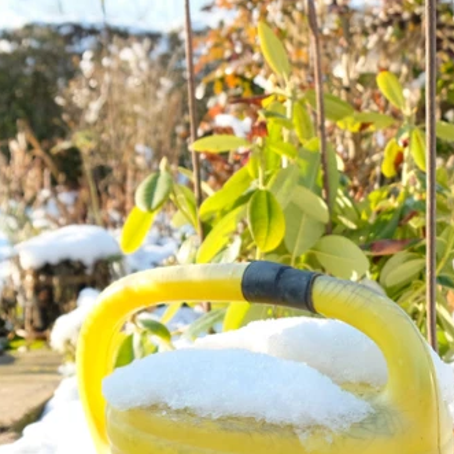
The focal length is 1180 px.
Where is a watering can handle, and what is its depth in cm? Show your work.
Location: (277, 292)
Edge pixels: (91, 314), (425, 347)
Span in pixels = sqrt((425 - 91)**2 + (347 - 314)**2) = 336 px
True span ~ 24.4 cm
Distance from the camera = focal length * true span / span in pixels = 1180 * 24.4 / 336 = 85.7 cm
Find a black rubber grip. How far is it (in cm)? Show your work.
Location: (277, 285)
Edge pixels: (240, 279), (310, 291)
Span in pixels = sqrt((310 - 240)**2 + (291 - 279)**2) = 71 px
True span ~ 5.2 cm
Distance from the camera = focal length * true span / span in pixels = 1180 * 5.2 / 71 = 86.4 cm
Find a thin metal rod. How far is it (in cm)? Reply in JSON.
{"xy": [320, 109], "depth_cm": 130.8}
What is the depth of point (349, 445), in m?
0.810
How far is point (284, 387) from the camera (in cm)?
82.8
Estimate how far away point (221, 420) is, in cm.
82.8
